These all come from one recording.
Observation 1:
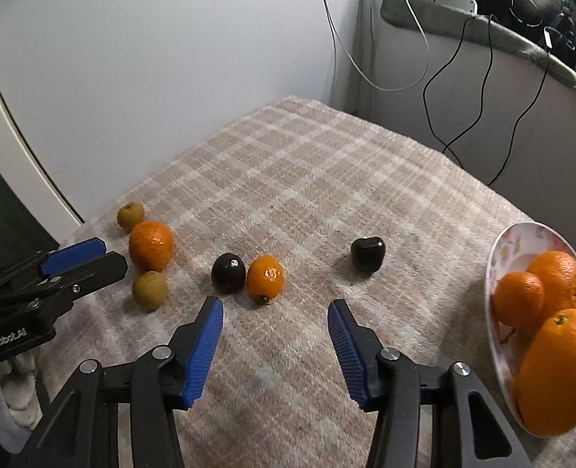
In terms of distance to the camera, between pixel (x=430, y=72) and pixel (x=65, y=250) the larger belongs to pixel (x=430, y=72).
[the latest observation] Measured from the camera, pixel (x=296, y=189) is 230 millimetres away.
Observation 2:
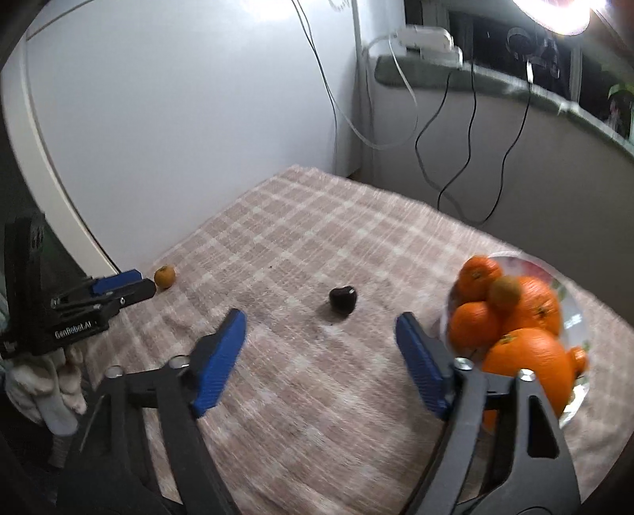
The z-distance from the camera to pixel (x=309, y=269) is 253 millimetres.
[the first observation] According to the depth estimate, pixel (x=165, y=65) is 223 millimetres from the camera.
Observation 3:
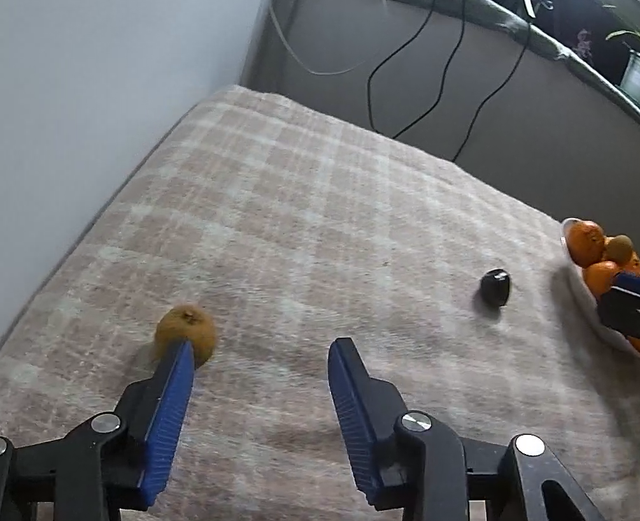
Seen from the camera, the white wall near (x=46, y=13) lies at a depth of 98 millimetres.
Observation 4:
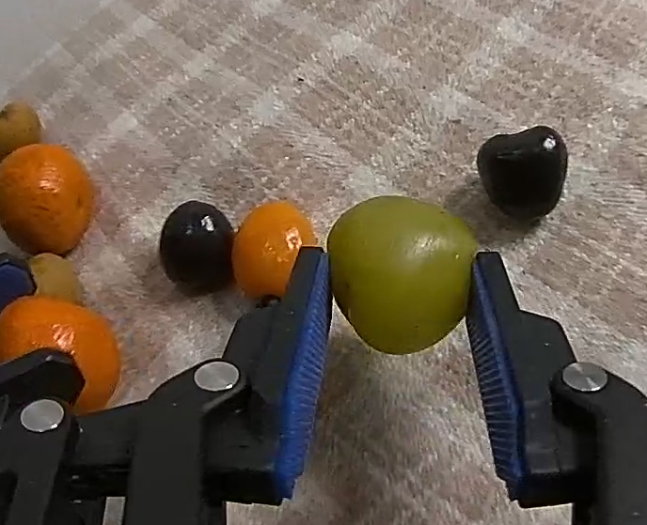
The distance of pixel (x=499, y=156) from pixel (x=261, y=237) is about 67 millimetres.
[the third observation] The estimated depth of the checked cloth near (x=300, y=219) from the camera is 246 millimetres.
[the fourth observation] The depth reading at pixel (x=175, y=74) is 223 millimetres.
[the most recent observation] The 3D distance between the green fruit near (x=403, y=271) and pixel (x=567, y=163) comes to 78 millimetres.
